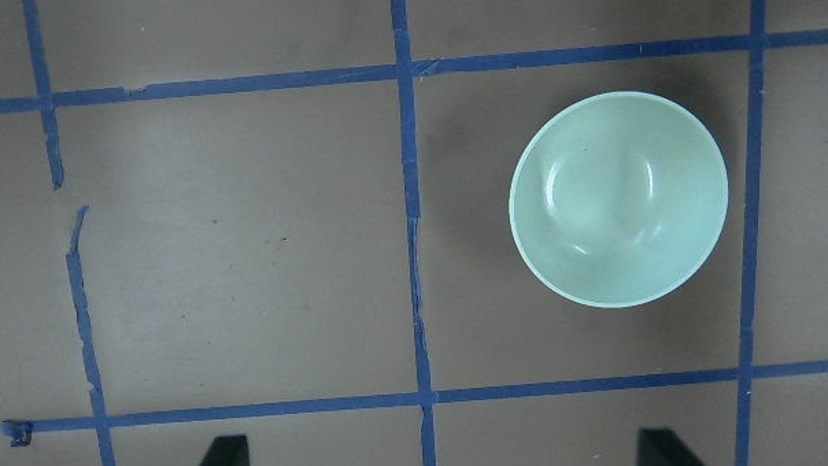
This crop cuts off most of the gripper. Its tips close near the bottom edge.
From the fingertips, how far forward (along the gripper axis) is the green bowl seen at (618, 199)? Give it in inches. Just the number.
11.3

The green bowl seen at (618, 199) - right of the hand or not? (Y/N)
Y.

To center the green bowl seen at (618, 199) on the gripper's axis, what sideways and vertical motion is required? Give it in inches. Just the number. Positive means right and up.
[5.7, 1.5]

